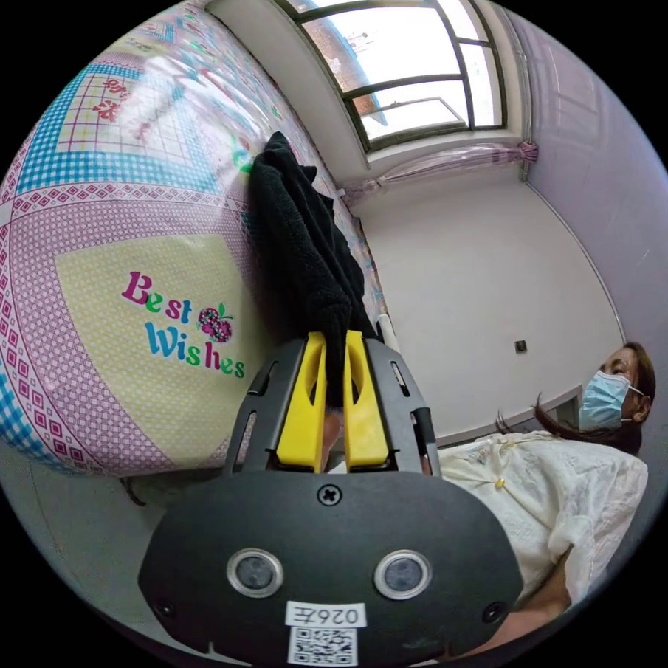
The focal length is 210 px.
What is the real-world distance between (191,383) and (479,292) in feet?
6.378

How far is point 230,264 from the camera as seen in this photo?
0.221 meters

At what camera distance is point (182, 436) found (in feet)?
0.408

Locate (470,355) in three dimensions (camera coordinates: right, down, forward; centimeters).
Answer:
(105.1, 16.4, 139.0)

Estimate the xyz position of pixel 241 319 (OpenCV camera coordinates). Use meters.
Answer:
(-0.105, -0.017, 0.222)

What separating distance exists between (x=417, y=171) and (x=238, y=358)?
2227 millimetres

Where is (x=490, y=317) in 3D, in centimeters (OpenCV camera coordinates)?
(126.9, -14.1, 139.8)

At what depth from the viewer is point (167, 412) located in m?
0.120

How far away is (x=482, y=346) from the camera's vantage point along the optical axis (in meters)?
1.368

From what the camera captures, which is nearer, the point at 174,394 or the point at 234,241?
the point at 174,394

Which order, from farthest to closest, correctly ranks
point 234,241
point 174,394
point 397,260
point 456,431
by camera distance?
point 397,260 → point 456,431 → point 234,241 → point 174,394

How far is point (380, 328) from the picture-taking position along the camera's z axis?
3.626 feet

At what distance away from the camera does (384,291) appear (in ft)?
5.911

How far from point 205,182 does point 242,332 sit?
0.202 metres

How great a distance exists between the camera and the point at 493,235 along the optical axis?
1533mm

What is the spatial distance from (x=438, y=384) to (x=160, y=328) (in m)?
1.643

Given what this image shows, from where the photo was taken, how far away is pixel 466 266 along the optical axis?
1.580 meters

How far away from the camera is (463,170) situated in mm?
1473

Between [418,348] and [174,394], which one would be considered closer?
[174,394]

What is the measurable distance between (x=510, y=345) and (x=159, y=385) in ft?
6.241

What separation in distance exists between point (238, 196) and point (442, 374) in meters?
1.616

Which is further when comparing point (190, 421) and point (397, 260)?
point (397, 260)

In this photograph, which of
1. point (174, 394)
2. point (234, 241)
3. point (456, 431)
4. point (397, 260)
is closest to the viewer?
point (174, 394)
